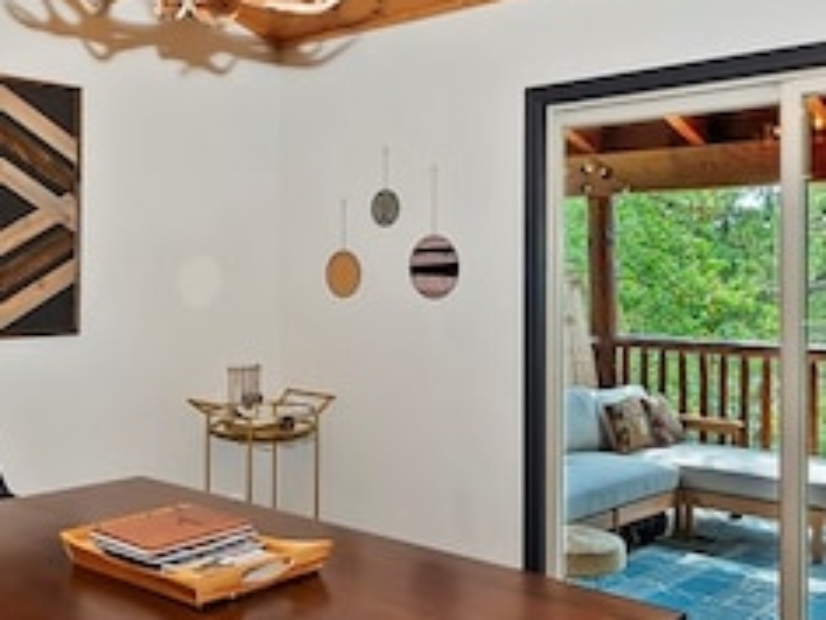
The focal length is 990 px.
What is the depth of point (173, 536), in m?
2.158
